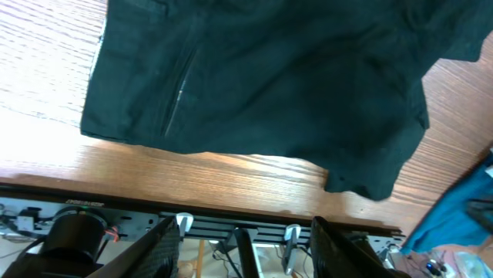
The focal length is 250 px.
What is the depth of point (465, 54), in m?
0.319
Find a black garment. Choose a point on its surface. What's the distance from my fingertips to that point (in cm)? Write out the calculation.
Where the fingertips would meet: at (244, 228), depth ≈ 9.5 cm
Black garment: at (273, 77), depth ≈ 28.9 cm
Forward = object depth - fingertip depth = 28.9 - 9.5 = 19.4 cm
Right of the fingertips ≈ 3.1 cm
Down from the fingertips ≈ -10.5 cm
Total distance = sqrt(forward^2 + right^2 + down^2) = sqrt(19.4^2 + 3.1^2 + (-10.5)^2) = 22.3 cm
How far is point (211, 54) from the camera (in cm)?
25.4
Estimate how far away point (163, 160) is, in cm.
34.6
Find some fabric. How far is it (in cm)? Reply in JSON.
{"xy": [447, 227], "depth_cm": 58.1}
